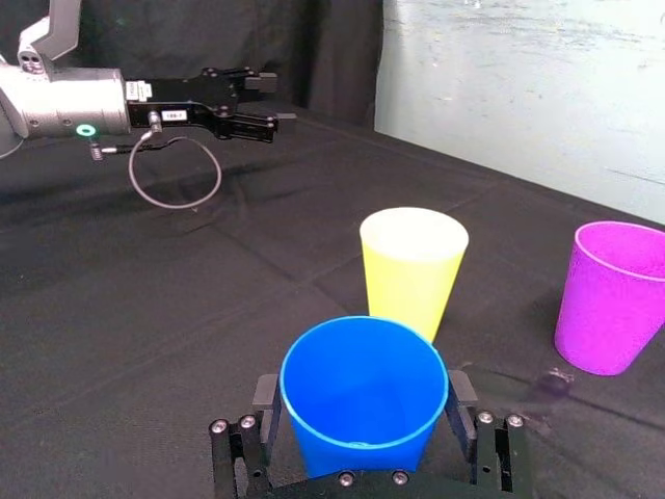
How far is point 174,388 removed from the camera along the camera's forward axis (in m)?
0.250

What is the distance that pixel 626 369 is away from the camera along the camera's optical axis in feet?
0.850

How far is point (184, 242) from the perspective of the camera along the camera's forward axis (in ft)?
1.291

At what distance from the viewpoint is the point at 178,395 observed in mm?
245

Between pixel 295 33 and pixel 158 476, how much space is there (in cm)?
82.8

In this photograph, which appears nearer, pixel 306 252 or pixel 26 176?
pixel 306 252

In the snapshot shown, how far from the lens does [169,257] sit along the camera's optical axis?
1.216ft

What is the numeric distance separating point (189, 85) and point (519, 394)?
37.4 centimetres

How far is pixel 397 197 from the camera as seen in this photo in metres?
0.476

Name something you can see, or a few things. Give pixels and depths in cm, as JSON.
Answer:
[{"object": "blue cup", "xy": [358, 390], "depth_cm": 20.2}]

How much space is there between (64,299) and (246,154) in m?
0.346

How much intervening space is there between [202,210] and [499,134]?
61.3 cm

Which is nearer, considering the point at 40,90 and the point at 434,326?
the point at 434,326

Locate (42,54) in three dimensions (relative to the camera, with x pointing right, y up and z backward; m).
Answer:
(-0.225, 0.154, -0.310)

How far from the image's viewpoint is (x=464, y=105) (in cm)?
83.9

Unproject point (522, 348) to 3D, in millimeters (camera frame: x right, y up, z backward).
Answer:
(126, -63, -276)

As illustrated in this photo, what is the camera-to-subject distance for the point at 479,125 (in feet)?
2.715

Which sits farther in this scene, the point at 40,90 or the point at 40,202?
the point at 40,202
